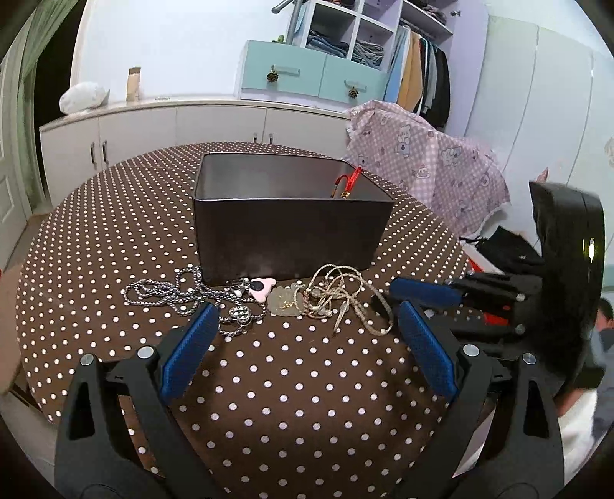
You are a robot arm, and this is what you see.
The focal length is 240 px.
Prompt: Would you say the counter at 307,384 is behind the spot at 128,135, depth-wise, from the camera's view? (Y/N)
Response: N.

Prompt: the depth at the spot at 456,357? Use a full sentence.
Response: From the look of it, the spot at 456,357 is 63 millimeters from the camera.

Prompt: How far off is the spot at 477,109 from whoever took this picture? Use a full sentence.
Response: In camera coordinates, the spot at 477,109 has a depth of 997 millimeters.

Prompt: Determine whether the spot at 448,359 or the spot at 299,37 is closer to the camera. Use a full sentence.
Response: The spot at 448,359 and the spot at 299,37 differ in depth, and the closer of them is the spot at 448,359.

Prompt: Is the distance from the camera to the spot at 265,140 greater than the distance to the spot at 196,122? (Y/N)
Response: Y.

